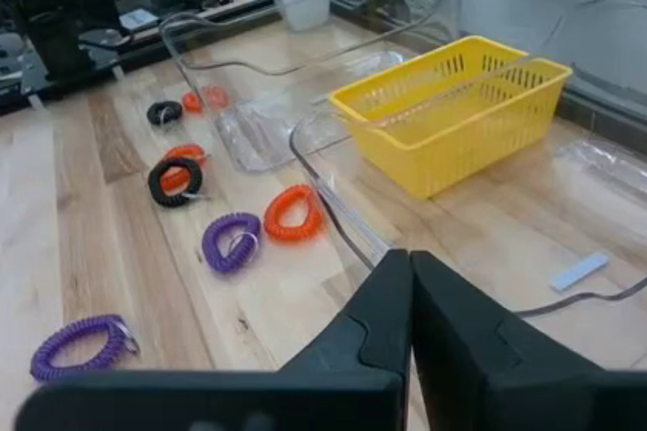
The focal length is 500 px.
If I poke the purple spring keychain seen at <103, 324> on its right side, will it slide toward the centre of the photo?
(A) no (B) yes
A

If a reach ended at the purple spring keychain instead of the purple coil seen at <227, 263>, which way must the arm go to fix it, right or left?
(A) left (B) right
B

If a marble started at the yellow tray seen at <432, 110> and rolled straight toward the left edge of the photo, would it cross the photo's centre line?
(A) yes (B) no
A

